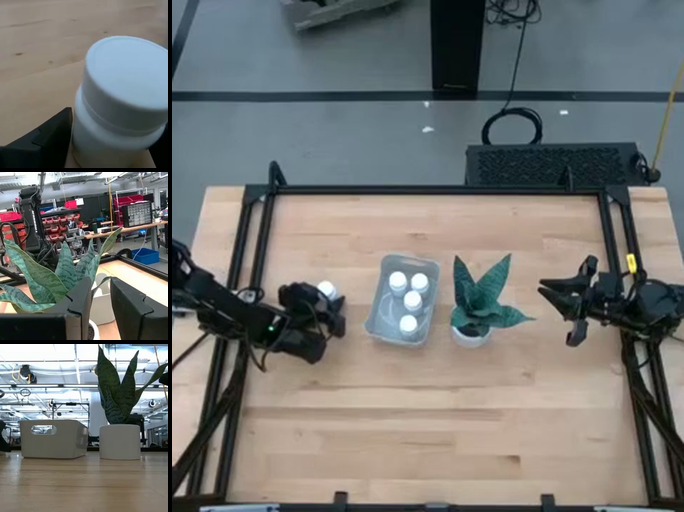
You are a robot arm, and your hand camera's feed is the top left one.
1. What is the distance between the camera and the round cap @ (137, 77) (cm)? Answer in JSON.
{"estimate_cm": 5.7}
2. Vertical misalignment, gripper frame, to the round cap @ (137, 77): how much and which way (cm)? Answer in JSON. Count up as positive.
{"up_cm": 3.9}
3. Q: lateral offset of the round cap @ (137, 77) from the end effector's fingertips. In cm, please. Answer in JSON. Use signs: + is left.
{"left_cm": -0.8}
